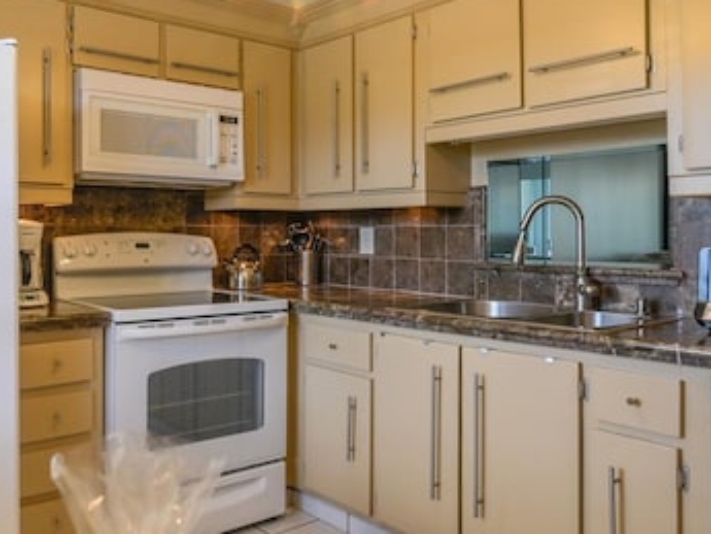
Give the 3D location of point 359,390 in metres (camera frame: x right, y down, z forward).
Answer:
(0.00, 0.46, 2.61)

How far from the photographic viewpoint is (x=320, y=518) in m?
2.85

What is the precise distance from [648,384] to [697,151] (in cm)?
71

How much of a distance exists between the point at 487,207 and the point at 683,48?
103 centimetres

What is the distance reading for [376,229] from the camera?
3350mm

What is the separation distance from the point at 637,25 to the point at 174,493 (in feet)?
6.64

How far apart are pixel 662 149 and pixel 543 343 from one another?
0.91 metres

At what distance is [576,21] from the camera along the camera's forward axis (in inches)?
90.4

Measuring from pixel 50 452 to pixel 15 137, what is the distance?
1129 mm

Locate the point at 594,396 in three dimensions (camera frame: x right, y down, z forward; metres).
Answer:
(0.63, 0.34, 1.94)

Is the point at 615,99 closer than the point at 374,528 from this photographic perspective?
Yes

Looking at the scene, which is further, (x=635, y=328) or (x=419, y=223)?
(x=419, y=223)

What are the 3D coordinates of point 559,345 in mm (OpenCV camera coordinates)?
(561, 213, 1993)

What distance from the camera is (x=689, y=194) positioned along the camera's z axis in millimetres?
2116

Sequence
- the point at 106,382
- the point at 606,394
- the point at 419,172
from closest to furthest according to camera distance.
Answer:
the point at 606,394 < the point at 106,382 < the point at 419,172

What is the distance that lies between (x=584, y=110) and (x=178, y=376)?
67.6 inches

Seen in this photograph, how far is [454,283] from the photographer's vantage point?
9.93 feet

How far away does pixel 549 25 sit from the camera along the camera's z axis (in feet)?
7.75

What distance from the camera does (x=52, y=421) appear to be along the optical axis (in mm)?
2255

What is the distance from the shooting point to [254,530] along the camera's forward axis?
8.88ft

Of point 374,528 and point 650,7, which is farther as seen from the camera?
point 374,528

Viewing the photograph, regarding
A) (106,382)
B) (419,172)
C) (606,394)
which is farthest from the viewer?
(419,172)

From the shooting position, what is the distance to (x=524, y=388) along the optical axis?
209 centimetres
